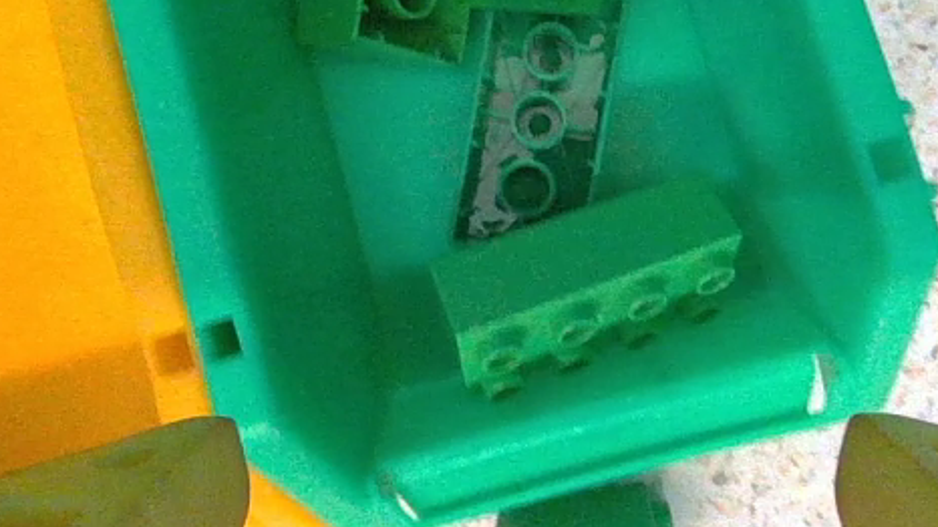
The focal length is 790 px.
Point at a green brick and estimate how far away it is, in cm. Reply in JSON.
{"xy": [536, 296], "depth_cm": 16.0}
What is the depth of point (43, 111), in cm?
21.2
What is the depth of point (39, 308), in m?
0.21
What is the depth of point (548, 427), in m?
0.16
